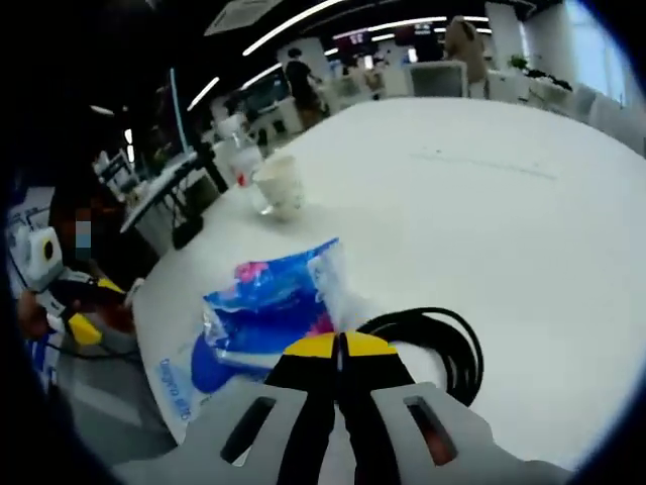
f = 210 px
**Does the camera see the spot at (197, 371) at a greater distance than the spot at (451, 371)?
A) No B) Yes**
B) Yes

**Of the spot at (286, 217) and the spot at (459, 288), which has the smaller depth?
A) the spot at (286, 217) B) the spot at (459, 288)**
B) the spot at (459, 288)

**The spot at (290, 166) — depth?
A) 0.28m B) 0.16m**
A) 0.28m

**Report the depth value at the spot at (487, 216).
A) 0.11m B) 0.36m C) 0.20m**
C) 0.20m

